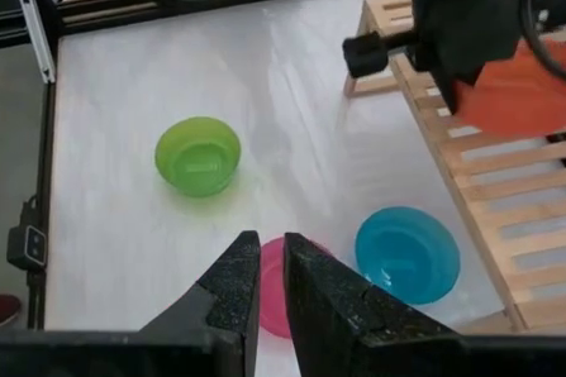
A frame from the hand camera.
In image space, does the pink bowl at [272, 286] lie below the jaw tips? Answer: Yes.
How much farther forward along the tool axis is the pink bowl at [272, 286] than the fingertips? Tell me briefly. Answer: 34.9 centimeters from the fingertips.
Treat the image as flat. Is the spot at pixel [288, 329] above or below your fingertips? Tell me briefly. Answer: In the image, the spot at pixel [288, 329] is below the fingertips.
